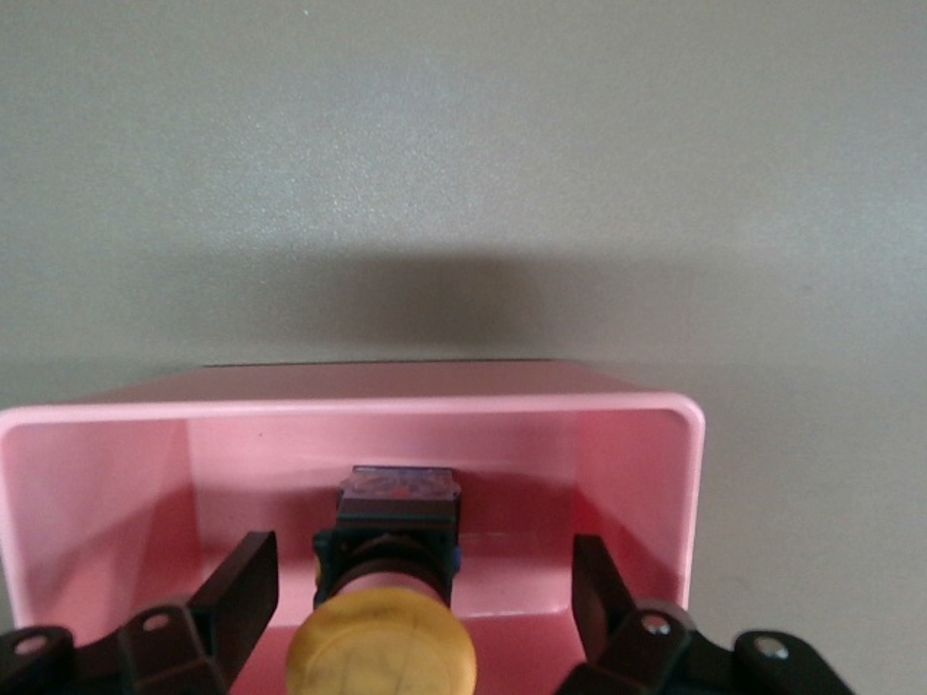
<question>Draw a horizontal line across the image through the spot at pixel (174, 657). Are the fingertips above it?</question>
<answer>Yes.</answer>
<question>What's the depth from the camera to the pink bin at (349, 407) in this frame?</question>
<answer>Somewhere near 11.5 cm.</answer>
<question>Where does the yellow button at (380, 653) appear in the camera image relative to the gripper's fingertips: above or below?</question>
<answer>In the camera image, the yellow button at (380, 653) is below the gripper's fingertips.</answer>
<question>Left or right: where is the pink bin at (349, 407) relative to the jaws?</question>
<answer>It's left for the pink bin at (349, 407).</answer>
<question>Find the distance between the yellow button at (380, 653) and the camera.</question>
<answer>I'd estimate 10.6 cm.</answer>
